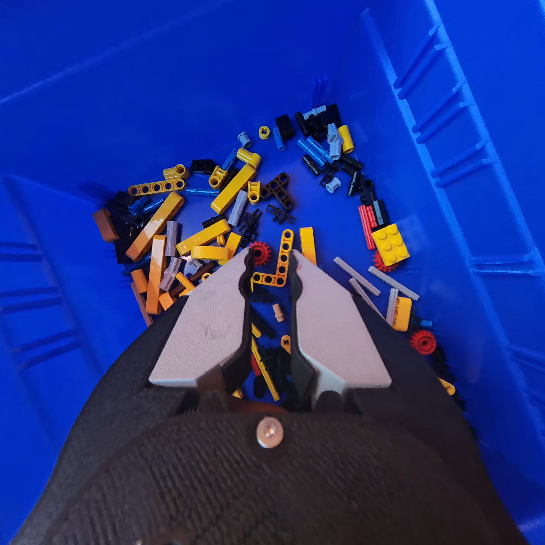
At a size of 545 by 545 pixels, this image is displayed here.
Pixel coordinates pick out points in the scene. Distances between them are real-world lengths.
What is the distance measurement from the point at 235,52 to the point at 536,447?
0.251m

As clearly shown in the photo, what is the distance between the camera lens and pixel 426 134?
0.105m

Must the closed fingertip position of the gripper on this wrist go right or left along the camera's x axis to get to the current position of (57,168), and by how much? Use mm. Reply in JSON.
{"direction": "left", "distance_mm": 115}

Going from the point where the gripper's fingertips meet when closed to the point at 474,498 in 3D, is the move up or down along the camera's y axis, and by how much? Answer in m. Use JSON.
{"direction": "down", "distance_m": 0.058}

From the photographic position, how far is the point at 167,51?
0.304ft

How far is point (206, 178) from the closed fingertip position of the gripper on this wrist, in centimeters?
7.1

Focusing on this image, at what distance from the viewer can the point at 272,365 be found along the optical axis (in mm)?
159

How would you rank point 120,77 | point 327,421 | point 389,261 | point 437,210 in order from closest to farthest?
point 327,421, point 120,77, point 437,210, point 389,261

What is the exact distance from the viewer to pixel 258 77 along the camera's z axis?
0.395 ft

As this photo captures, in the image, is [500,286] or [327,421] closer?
[327,421]

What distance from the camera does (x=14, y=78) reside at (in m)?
0.083

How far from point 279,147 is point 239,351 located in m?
0.139

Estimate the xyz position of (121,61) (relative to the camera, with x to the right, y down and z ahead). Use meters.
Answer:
(-0.060, -0.084, 0.091)

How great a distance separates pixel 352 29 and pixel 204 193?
119 millimetres

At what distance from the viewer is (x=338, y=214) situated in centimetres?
16.2

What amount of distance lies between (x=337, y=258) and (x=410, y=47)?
106mm

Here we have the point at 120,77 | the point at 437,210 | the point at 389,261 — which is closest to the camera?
the point at 120,77

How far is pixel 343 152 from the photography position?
6.18 inches

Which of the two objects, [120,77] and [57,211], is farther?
[57,211]

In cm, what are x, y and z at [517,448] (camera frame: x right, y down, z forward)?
(14.4, 10.3, 13.4)

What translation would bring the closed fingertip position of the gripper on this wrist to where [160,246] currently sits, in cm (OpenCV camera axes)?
(-7.6, -0.3, 0.3)

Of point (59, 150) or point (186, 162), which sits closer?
point (59, 150)

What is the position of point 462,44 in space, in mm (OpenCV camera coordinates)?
(67, -81, 81)

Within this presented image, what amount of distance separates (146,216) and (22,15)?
0.100 meters

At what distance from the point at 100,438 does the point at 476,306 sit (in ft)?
0.536

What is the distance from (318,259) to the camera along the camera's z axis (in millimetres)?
163

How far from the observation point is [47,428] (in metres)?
0.090
